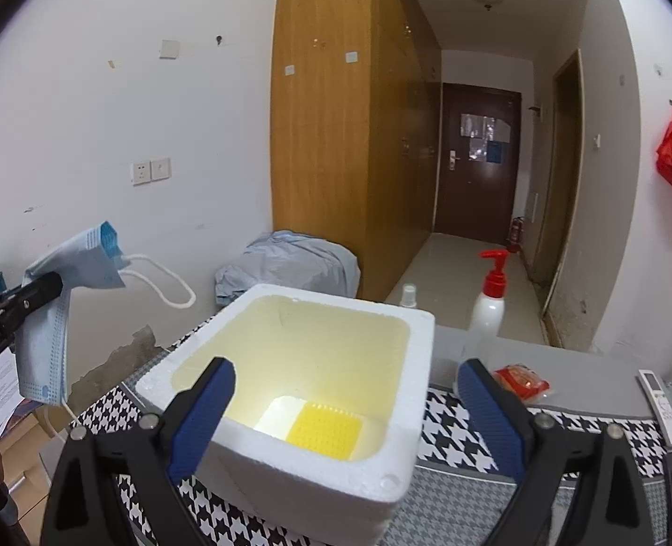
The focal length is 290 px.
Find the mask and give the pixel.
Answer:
[68, 260]

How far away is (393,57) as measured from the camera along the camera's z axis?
1331mm

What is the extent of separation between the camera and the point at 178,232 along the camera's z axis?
3.626ft

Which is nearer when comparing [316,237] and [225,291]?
[225,291]

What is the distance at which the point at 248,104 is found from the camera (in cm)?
125.7

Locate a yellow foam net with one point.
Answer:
(327,430)

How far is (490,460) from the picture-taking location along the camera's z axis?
241 mm

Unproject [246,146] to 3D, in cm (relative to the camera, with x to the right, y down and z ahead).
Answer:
(-46.6, -65.5, 133.6)

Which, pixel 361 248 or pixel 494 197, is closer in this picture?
pixel 361 248

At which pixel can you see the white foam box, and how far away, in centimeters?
(336,303), 26.3 centimeters

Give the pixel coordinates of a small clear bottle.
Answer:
[409,295]

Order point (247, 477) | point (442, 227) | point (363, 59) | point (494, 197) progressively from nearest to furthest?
point (247, 477) < point (363, 59) < point (494, 197) < point (442, 227)

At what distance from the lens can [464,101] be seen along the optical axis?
9.510ft

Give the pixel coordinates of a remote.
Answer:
[660,399]

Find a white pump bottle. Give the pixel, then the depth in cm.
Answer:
(489, 303), 29.4 cm

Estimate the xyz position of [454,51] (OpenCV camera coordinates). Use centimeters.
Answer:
(149.0, -287.4, 264.7)

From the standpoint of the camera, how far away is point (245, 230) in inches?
58.53

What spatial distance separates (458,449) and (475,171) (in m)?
3.660

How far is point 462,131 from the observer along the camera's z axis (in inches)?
120.71

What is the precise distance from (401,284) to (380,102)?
4.767 feet

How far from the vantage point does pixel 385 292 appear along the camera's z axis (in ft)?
6.740

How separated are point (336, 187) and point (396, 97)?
0.734 metres

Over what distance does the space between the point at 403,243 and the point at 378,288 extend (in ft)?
1.953
